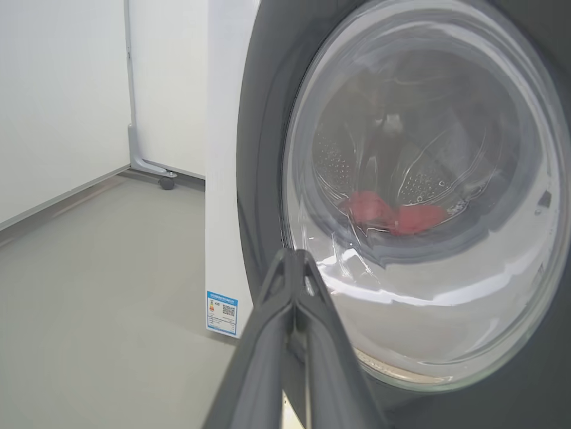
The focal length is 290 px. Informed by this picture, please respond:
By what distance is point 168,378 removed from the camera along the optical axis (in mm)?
524

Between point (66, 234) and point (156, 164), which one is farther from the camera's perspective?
point (156, 164)

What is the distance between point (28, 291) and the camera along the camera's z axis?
612 millimetres

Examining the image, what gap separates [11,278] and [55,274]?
79 millimetres

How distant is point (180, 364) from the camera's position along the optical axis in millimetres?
548

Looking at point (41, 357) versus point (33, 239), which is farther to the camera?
point (33, 239)

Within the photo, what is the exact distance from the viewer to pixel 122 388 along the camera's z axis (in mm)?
495

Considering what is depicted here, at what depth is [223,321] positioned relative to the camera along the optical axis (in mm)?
559

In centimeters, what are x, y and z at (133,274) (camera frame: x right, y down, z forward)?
(-35.5, 14.0, 70.6)

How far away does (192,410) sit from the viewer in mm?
484

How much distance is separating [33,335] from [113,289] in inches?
6.13

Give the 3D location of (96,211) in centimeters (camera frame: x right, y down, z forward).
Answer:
(-55.4, -0.9, 88.1)

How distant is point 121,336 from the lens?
1.881ft

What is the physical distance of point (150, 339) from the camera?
578 mm

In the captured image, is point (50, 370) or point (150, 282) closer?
point (50, 370)

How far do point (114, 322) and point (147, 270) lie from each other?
5.96 inches

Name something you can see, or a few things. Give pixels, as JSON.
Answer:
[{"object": "door glass", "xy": [395, 218]}]

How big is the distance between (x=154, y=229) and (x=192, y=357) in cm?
42.5
